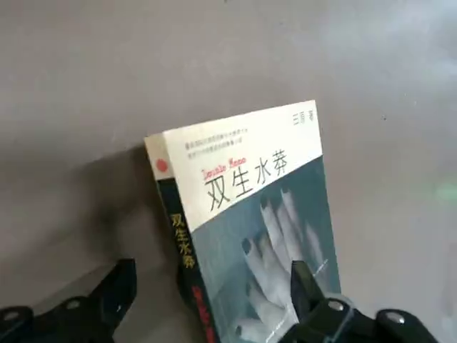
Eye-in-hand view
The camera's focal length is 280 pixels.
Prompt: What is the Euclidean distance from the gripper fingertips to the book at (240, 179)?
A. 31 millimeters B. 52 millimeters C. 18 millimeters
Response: B.

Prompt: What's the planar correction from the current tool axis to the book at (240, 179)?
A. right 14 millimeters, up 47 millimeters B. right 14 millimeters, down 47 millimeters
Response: A.

